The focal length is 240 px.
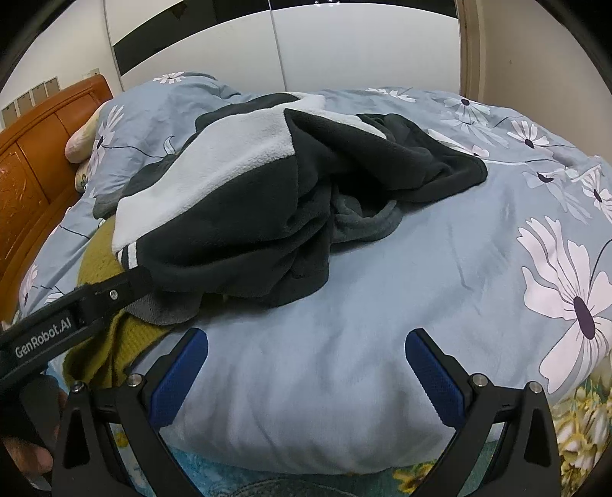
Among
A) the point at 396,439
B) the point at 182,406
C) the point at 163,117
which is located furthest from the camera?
the point at 163,117

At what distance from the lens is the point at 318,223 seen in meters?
0.171

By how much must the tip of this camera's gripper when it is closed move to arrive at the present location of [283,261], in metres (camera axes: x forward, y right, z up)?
(0.034, -0.016, 0.037)

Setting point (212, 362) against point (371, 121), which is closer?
point (212, 362)

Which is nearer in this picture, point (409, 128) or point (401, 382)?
point (401, 382)

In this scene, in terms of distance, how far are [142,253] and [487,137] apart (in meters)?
0.647

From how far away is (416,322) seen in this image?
14.6 cm

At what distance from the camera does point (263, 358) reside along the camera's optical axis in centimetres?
15.3

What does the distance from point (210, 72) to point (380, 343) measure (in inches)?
58.06

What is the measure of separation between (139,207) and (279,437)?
0.232m

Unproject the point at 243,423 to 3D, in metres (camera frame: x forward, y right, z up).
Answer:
(0.122, -0.040, -0.103)

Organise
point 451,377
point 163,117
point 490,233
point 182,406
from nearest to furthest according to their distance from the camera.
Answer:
1. point 451,377
2. point 182,406
3. point 490,233
4. point 163,117

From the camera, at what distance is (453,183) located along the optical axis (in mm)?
222

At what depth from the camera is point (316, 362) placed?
0.144 metres

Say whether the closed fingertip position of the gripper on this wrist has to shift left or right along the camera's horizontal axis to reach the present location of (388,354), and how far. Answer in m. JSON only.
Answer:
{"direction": "right", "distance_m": 0.052}

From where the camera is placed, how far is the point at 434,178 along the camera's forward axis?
22.5 cm

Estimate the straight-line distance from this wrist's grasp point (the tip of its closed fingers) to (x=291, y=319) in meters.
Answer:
0.045

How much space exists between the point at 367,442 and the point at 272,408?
63 millimetres

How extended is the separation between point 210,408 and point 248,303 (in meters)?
0.091

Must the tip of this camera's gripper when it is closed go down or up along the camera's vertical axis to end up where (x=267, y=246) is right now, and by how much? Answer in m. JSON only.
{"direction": "up", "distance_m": 0.048}

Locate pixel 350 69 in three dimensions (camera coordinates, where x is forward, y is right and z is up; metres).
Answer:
(0.904, 0.235, 1.020)

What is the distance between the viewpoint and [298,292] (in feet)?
0.593

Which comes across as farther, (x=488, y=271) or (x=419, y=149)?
(x=419, y=149)

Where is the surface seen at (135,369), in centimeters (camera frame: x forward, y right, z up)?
(15.5, -15.4, -9.6)

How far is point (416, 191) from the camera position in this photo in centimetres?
21.5

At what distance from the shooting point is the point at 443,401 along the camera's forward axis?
0.218 feet

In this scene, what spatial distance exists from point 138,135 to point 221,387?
650 mm
